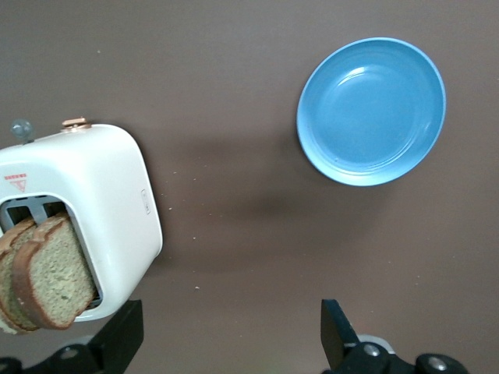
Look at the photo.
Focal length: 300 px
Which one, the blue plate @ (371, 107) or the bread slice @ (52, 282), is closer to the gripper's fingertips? The bread slice.
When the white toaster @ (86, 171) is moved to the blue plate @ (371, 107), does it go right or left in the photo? Right.
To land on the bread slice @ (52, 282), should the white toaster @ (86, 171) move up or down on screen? Down.
